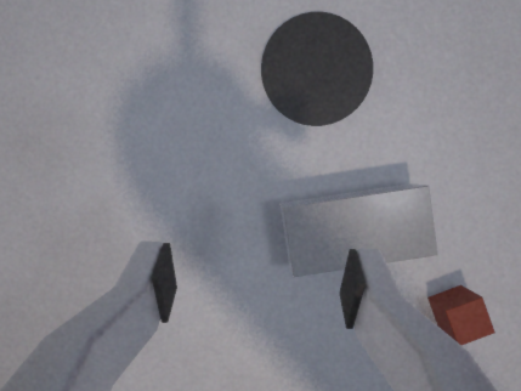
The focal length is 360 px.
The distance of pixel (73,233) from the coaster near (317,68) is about 23.0 cm.
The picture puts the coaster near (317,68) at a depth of 27.1 cm.
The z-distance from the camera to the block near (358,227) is 24.9 cm.
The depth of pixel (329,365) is 29.1 cm.
